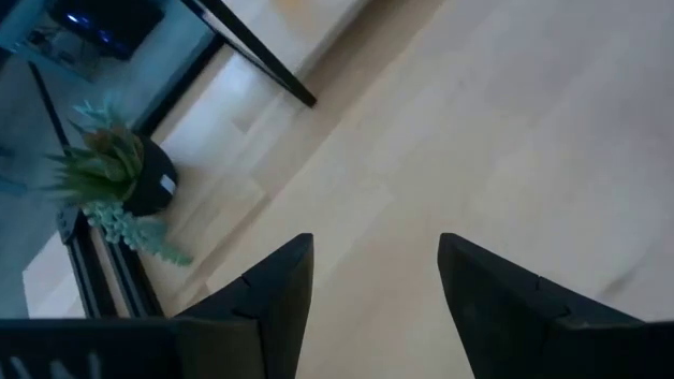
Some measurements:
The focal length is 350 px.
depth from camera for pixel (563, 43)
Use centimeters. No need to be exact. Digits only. 26
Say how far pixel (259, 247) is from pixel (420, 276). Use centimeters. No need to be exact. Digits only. 16
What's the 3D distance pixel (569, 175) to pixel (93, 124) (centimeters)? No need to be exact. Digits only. 44
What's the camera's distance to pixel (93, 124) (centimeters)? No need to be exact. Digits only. 37
